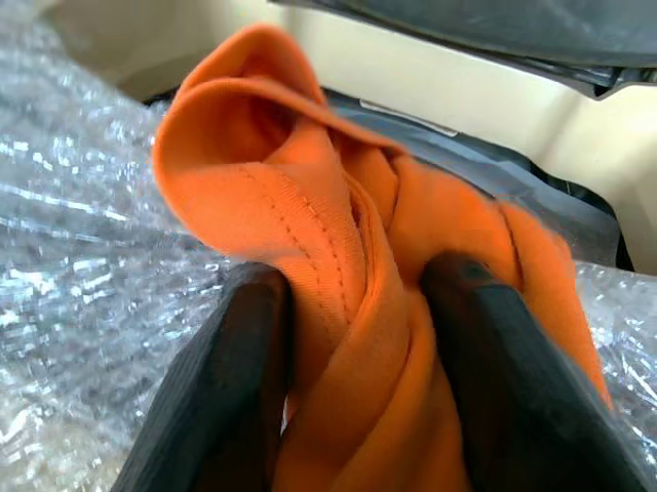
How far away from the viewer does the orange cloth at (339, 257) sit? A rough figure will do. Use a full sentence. From where the picture was taken, the orange cloth at (339, 257) is about 7 centimeters away.
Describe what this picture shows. Two dark gripper fingers are holding a bunched-up orange cloth, with shiny clear plastic wrapping and cream and dark surfaces behind it.
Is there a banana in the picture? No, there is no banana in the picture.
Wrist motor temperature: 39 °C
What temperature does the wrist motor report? 39 °C
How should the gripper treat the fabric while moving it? Grip firmly and avoid snagging it.
